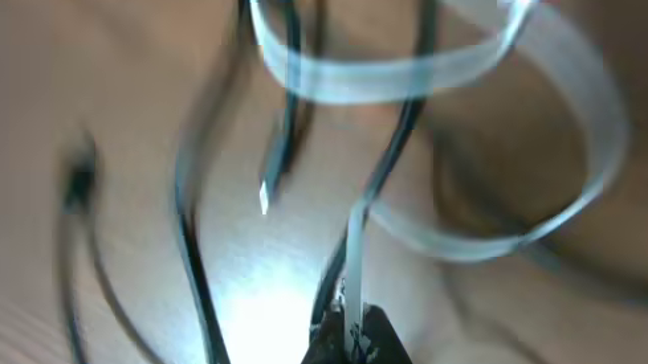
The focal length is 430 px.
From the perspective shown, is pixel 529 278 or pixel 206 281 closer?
pixel 529 278

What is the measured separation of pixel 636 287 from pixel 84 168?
221 mm

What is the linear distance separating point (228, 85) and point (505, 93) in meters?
0.106

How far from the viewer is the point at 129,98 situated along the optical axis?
0.184m

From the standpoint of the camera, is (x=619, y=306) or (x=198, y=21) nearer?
(x=619, y=306)

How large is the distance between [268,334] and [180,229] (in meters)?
0.056

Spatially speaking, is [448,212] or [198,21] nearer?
[448,212]

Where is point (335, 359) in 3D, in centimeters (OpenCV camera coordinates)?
(0.2, 3.0, 7.0)

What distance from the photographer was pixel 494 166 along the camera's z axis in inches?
6.06

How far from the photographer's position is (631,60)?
0.476 ft

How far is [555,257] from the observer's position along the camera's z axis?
0.149 m

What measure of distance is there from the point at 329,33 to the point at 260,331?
0.395 ft

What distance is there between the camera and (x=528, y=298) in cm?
15.1

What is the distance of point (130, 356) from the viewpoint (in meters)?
0.183

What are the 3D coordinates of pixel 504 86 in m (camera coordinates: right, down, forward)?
(0.065, -0.035, 0.154)

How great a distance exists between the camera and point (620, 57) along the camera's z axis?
0.146 metres

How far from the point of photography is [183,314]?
178mm

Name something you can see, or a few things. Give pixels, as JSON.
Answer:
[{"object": "white cable", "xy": [362, 82]}]
